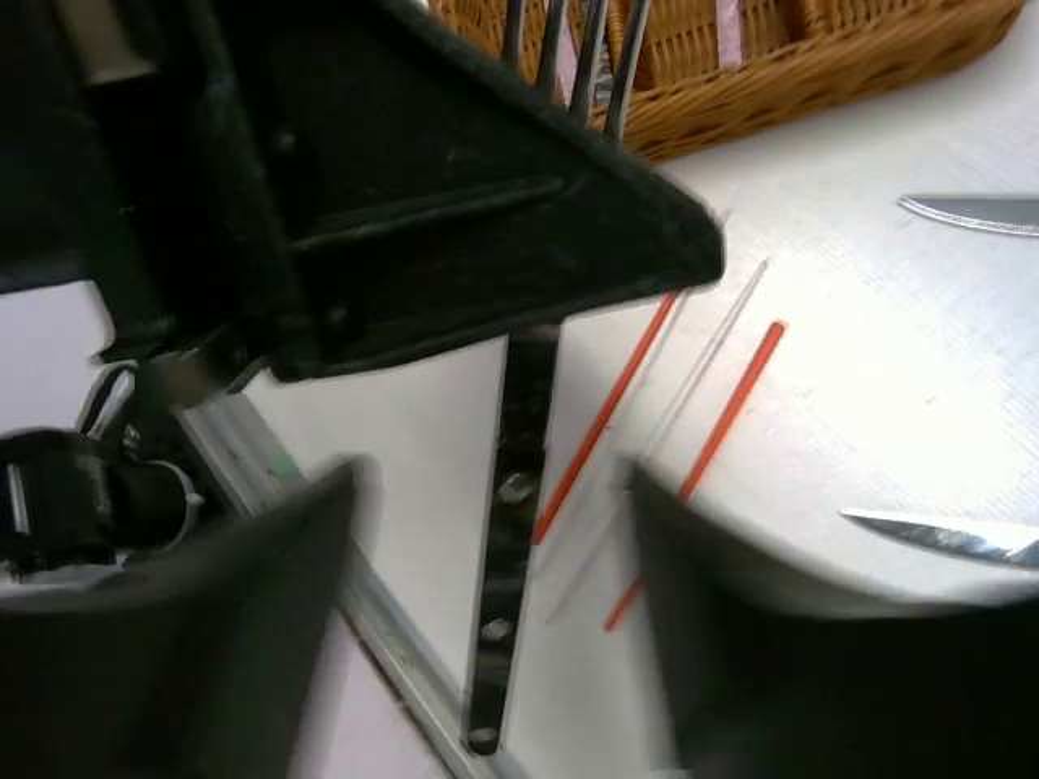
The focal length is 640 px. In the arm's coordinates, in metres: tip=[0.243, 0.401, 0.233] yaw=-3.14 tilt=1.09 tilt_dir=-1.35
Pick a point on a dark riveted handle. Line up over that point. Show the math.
Dark riveted handle: pixel (517, 536)
Spot straight below the gripper: (492, 469)
Offset right in the picture ~ 0.002 m
Offset up in the picture ~ -0.016 m
Picture right, in the arm's axes = (cos(yaw), sin(yaw)) = (cos(-3.14), sin(-3.14)) = (-1.000, -0.002)
Picture up, in the arm's axes = (-sin(yaw), cos(yaw)) = (0.002, -1.000)
Move = offset right * picture right + offset up * picture up = 0.002 * (-1.000, -0.002) + (-0.016) * (0.002, -1.000) = (-0.002, 0.016) m
Goal = tip + move = (0.243, 0.401) + (-0.002, 0.016) = (0.241, 0.417) m
Length of the move = sqrt((-0.002)**2 + 0.016**2) = 0.016 m
Lined up before the move (within 0.02 m)? 0.016 < 0.02, so yes
